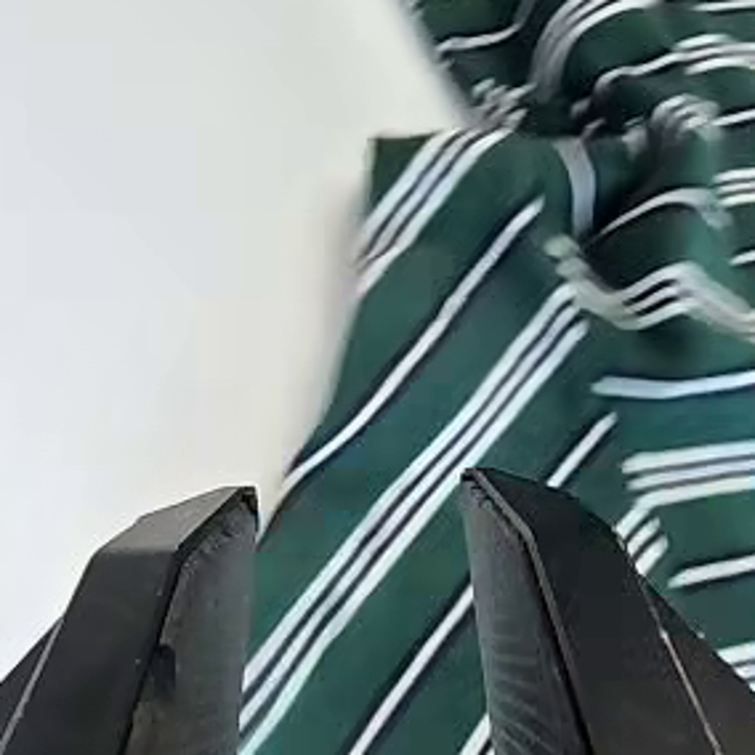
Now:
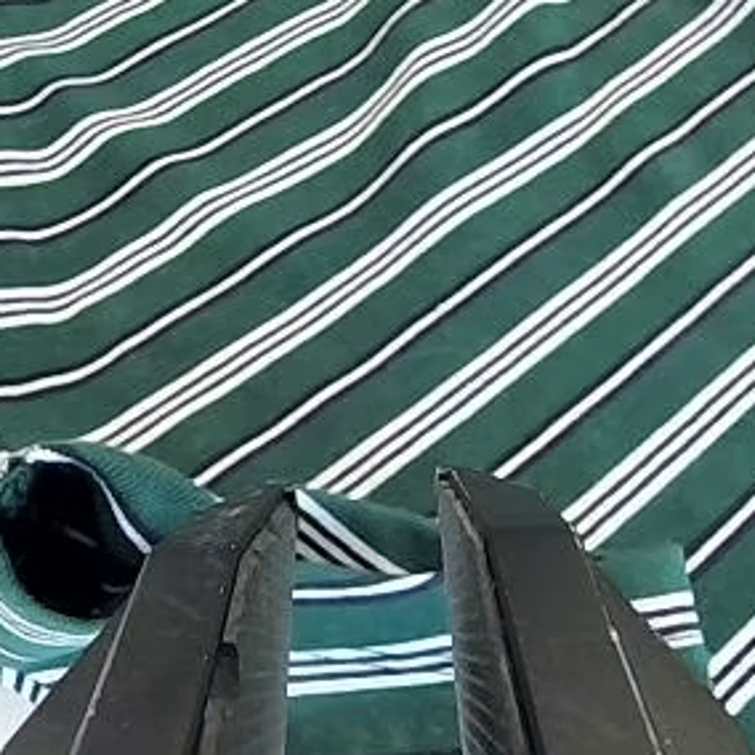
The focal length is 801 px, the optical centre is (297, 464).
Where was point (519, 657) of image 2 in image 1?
on the gripper
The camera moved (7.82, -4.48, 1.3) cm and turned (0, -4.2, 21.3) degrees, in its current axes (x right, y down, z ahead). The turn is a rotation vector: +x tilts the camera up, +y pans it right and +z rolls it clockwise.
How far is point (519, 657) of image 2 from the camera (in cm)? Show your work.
Match in image 1: it moves with the camera, so can't triangulate
Depth ≈ 6.4 cm
